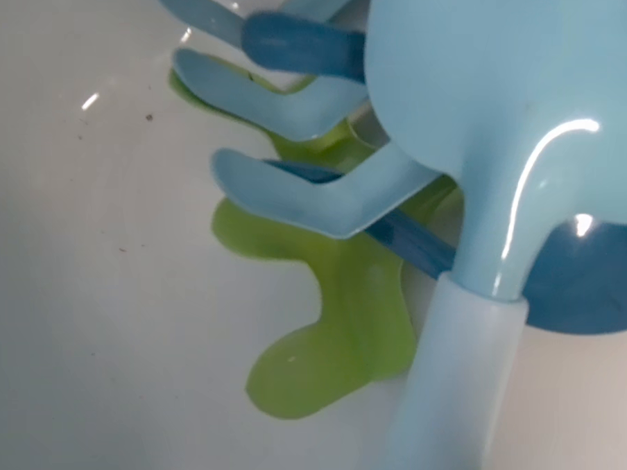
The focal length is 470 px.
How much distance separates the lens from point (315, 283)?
0.121 m

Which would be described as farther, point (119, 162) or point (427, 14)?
point (119, 162)

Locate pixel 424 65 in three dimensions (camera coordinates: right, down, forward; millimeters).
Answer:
(19, -26, 74)

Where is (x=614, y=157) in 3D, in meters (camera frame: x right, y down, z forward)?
(0.046, -0.011, 0.062)

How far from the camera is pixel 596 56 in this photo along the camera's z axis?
60mm

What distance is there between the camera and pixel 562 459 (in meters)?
0.096

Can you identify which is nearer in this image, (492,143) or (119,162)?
(492,143)

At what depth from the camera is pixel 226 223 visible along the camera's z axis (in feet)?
0.427

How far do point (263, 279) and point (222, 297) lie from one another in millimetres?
13

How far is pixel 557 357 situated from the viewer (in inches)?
3.78

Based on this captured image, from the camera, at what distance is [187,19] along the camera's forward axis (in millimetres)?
122

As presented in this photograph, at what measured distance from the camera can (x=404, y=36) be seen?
7.5 centimetres

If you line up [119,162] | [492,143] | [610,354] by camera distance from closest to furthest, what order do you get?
[492,143] → [610,354] → [119,162]

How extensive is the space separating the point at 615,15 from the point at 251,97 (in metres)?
0.083

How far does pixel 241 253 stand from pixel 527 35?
88mm

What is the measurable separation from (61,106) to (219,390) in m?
0.085

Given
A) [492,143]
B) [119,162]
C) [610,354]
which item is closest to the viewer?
[492,143]

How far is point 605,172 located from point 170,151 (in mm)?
110

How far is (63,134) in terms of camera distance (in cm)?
14.9

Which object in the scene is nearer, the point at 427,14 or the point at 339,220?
the point at 427,14

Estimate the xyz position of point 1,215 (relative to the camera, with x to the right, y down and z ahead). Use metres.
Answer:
(-0.087, -0.006, 0.162)

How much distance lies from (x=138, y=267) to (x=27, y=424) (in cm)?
6.1

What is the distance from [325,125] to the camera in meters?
0.112
